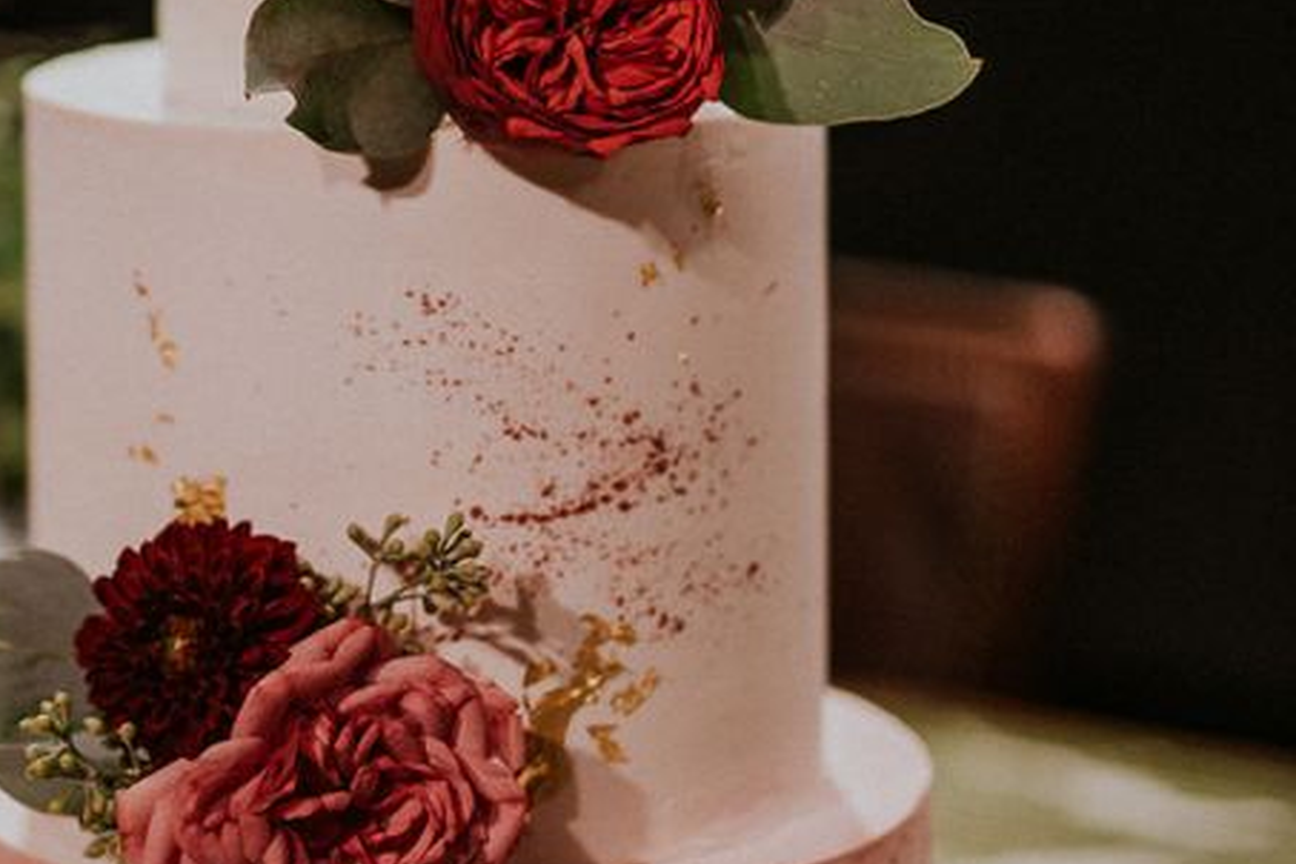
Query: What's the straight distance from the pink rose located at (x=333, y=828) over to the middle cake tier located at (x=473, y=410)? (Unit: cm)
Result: ~9.9 cm
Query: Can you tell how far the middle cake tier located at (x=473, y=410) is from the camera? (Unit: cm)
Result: It's roughly 100.6 cm from the lens.
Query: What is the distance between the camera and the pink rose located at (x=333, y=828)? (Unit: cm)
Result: About 95.7 cm.
